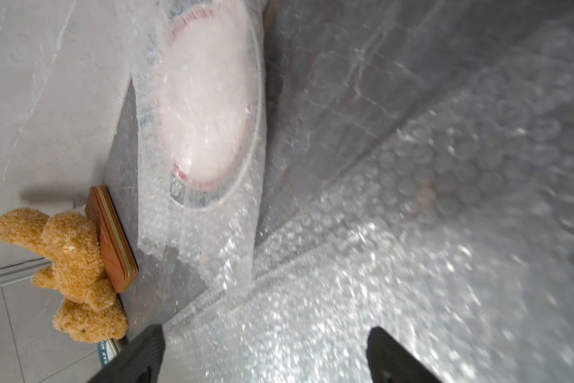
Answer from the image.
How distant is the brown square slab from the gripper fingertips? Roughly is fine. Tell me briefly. The fingertips are 0.44 m from the brown square slab.
